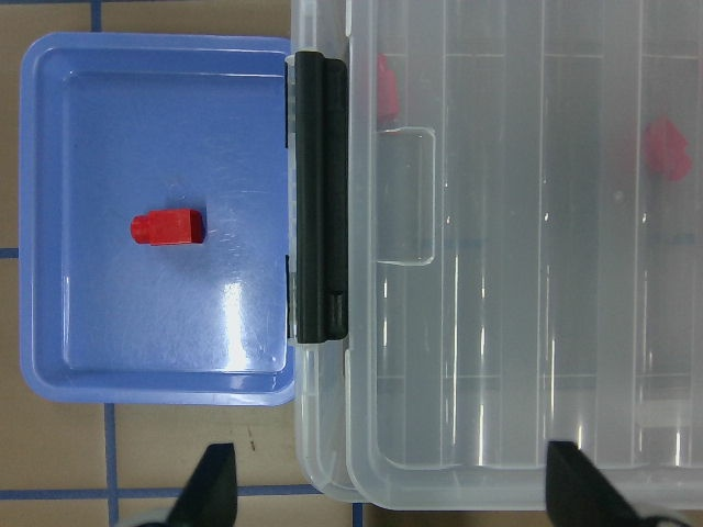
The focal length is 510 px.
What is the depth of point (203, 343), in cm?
48.9
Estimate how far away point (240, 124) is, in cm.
48.2
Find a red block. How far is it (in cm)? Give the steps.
Pixel: (168, 227)
Opposite edges: (130, 227), (202, 227)
Span in pixels = 202 − 130 = 72 px
Physical span ≈ 6.3 cm
Distance from the camera = focal length × physical span ÷ span in pixels = 510 × 6.3 ÷ 72 = 44.6 cm
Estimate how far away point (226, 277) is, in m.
0.486
